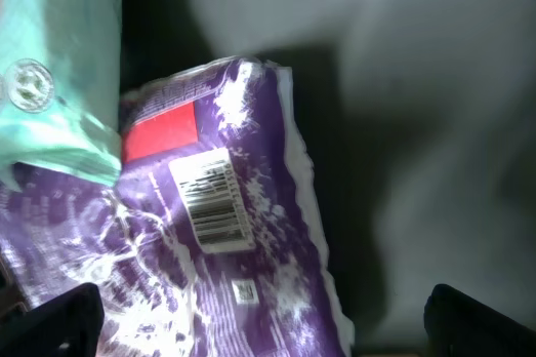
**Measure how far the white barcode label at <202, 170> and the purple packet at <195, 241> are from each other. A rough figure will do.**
1 inch

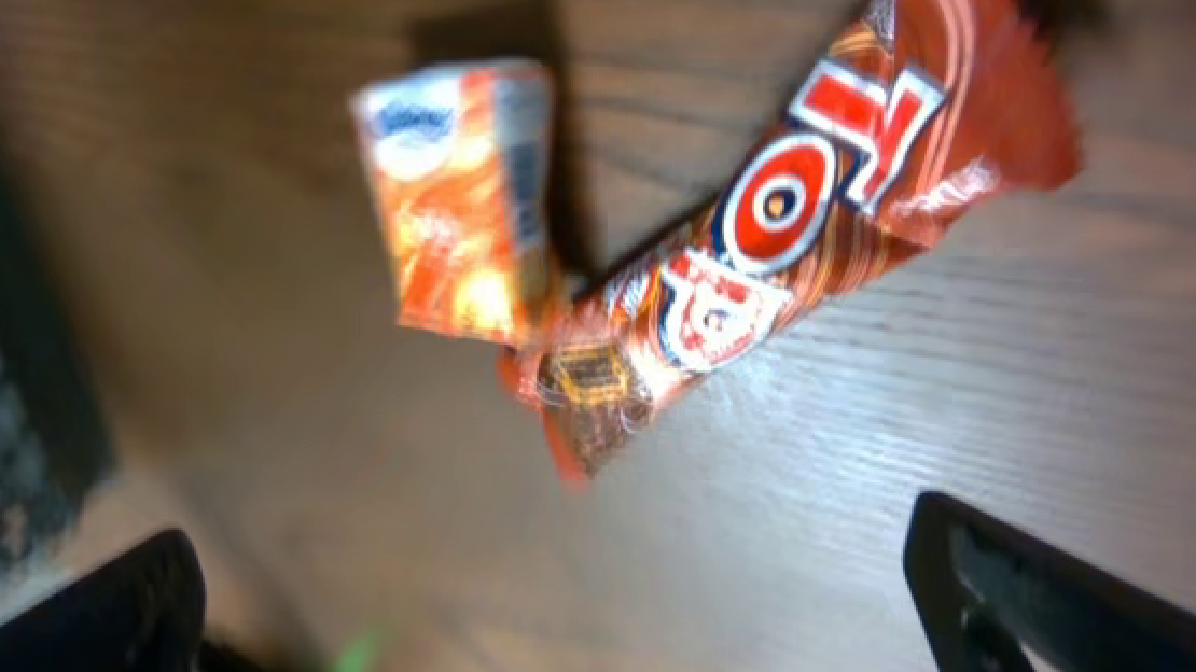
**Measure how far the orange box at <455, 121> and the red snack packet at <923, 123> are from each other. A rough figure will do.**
4 inches

